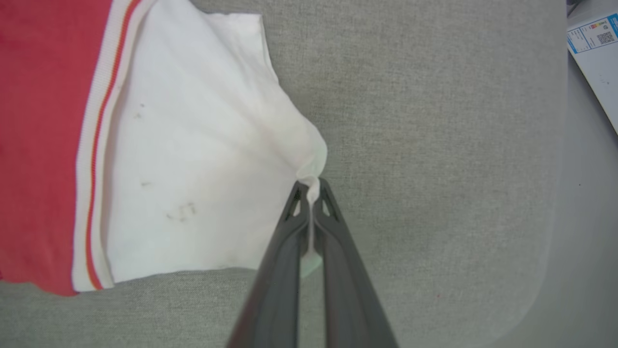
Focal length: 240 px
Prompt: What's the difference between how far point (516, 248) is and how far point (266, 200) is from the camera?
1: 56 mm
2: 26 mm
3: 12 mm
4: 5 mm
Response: 1

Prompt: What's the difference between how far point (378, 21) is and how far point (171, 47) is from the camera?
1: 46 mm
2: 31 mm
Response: 2

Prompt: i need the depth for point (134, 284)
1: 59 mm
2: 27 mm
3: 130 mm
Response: 3

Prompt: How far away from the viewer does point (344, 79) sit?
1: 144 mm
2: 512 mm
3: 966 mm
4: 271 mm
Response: 1

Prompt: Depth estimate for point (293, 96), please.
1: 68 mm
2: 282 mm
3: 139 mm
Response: 3

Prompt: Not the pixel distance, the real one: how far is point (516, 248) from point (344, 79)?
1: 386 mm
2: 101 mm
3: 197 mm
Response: 3

